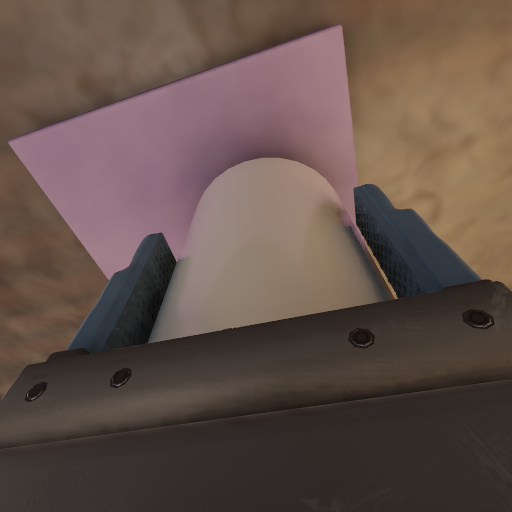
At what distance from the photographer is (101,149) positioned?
0.664ft

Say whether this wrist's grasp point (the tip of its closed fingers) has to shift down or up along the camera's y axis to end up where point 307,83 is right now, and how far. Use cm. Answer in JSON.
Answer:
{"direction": "up", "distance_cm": 8.8}

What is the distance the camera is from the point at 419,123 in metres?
0.220

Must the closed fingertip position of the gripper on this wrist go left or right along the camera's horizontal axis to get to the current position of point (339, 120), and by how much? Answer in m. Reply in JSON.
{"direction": "right", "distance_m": 0.051}

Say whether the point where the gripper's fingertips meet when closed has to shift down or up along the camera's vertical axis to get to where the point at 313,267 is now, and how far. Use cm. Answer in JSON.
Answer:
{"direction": "down", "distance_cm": 1.8}

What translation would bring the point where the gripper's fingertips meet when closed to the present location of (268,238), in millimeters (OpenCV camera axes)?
(3, 8, -49)

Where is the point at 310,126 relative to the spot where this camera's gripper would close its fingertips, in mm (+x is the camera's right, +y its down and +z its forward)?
(33, -68, 41)

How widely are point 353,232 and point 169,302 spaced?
0.080 m

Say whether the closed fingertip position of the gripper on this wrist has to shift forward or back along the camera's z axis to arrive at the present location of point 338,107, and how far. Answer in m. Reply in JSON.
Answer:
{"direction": "forward", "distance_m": 0.035}

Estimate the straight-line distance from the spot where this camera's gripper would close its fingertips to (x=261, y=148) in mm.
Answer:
76

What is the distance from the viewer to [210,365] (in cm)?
6.2

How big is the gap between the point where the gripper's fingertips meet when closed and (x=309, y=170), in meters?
0.051

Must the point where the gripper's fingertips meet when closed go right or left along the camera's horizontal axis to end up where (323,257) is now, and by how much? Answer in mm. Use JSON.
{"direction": "right", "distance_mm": 20}

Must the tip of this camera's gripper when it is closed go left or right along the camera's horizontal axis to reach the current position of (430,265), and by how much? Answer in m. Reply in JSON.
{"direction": "right", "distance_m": 0.048}

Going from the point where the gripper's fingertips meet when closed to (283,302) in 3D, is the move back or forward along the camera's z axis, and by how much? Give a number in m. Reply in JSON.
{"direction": "back", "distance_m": 0.076}

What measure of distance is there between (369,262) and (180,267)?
0.236 ft

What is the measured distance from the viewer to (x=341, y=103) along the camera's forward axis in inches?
7.32

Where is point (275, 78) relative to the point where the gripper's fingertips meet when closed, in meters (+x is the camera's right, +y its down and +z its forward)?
(0.010, -0.090, 0.026)

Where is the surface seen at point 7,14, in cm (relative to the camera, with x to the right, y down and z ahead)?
(-15.2, -14.7, 18.6)

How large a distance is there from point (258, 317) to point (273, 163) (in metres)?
0.118
